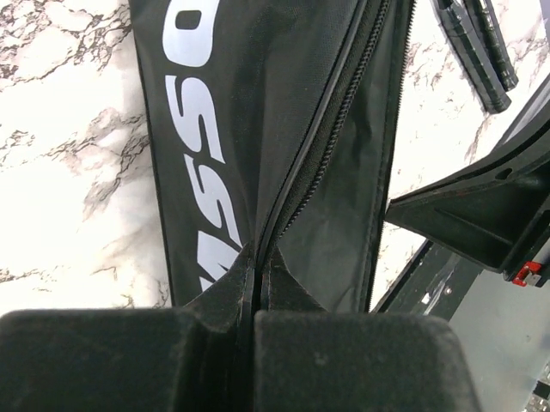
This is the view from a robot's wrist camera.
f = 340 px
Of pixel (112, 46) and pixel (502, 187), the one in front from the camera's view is pixel (502, 187).
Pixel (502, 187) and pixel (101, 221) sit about 261 mm from each other.
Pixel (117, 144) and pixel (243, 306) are 204 mm apart.
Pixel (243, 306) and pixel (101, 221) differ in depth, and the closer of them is pixel (243, 306).
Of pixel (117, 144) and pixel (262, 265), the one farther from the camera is pixel (117, 144).
